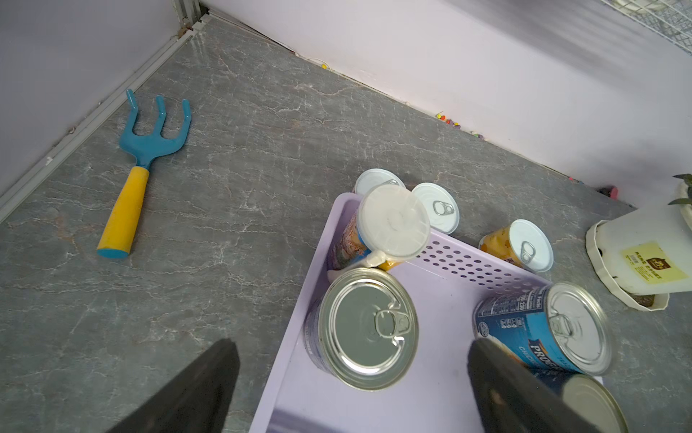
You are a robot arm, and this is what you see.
1. Tell me the distance from the camera to the white-capped tin at 393,221. Report lengths in inches.
8.1 inches
2. Quick one: fingertip distance to the tall silver-topped blue tin at 368,325 (inches)?
3.9 inches
3. So if I just push forward from here, do I pass within 0.74 inches of the white-capped tin at 393,221?
no
